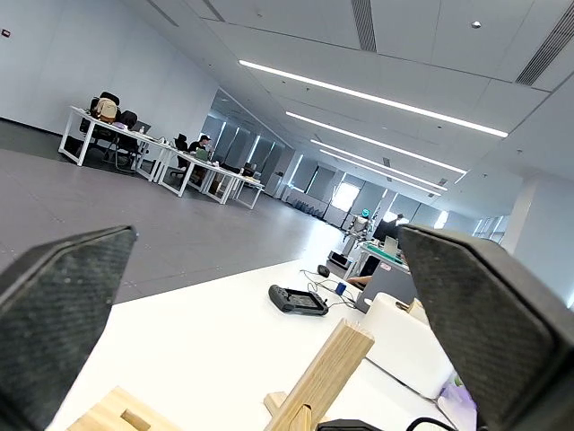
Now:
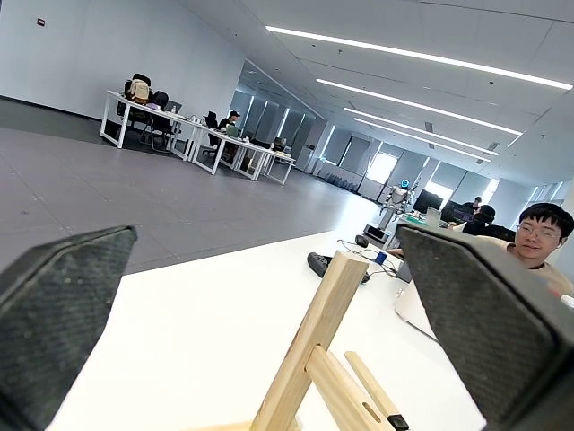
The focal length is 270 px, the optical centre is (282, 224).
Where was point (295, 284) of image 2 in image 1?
[255, 318]
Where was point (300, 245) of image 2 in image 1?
[264, 276]
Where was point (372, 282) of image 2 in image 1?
[331, 314]
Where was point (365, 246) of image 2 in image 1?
[326, 276]
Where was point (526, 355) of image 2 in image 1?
on the gripper
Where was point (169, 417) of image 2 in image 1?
out of view
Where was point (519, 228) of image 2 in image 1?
hidden
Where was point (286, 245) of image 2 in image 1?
[249, 276]
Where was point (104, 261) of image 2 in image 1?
on the gripper
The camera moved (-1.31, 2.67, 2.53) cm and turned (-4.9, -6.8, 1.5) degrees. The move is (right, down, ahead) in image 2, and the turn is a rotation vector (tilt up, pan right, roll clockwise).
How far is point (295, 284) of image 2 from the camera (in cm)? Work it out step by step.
Match in image 1: (255, 318)
Lens distortion: small
Corrected for the turn = (255, 318) rotated by (4.9, 6.8, -1.5) degrees = (290, 293)
Disparity in y = 293 − 284 = 9 px, too small to triangulate
Estimated depth ≈ 67.9 cm
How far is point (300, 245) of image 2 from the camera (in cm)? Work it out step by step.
Match in image 1: (264, 276)
Lens distortion: small
Corrected for the turn = (264, 276) rotated by (4.9, 6.8, -1.5) degrees = (297, 252)
Disparity in y = 252 − 245 = 7 px, too small to triangulate
Estimated depth ≈ 93.8 cm
